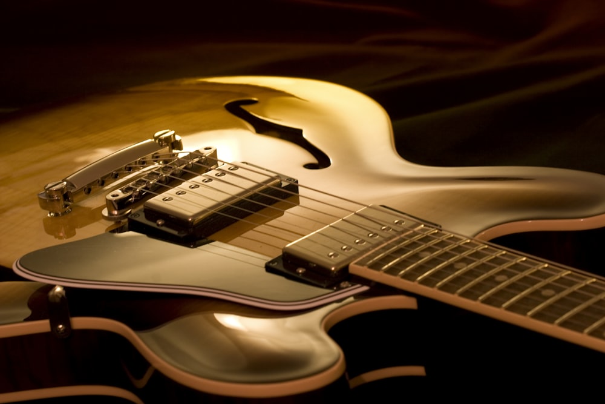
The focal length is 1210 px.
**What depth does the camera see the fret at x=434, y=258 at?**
59.3 cm.

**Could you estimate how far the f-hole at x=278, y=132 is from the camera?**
78.1 cm.

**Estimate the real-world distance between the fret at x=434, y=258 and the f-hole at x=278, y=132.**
21.7 cm.

